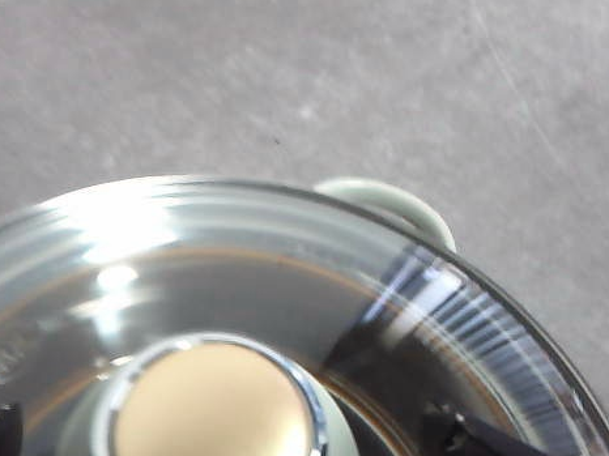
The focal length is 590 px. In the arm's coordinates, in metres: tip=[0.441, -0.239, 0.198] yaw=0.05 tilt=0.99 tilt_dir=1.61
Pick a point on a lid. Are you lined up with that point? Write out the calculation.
Lid: at (33, 311)
Going straight down, the gripper lands at: (223, 419)
Gap right in the picture ≈ -0.066 m
Gap up in the picture ≈ 0.062 m
Picture right, in the arm's axes = (cos(yaw), sin(yaw)) = (cos(0.05), sin(0.05)) = (0.999, 0.050)
Picture up, in the arm's axes = (-sin(yaw), cos(yaw)) = (-0.050, 0.999)
Move = gap right × picture right + gap up × picture up = -0.066 × (0.999, 0.050) + 0.062 × (-0.050, 0.999) = (-0.069, 0.059) m
New position = tip + move = (0.441, -0.239) + (-0.069, 0.059) = (0.372, -0.180) m
Length of the move = √((-0.069)² + 0.059²) = 0.091 m
Lined up (within 0.02 m)? 0.091 ≥ 0.02, so no
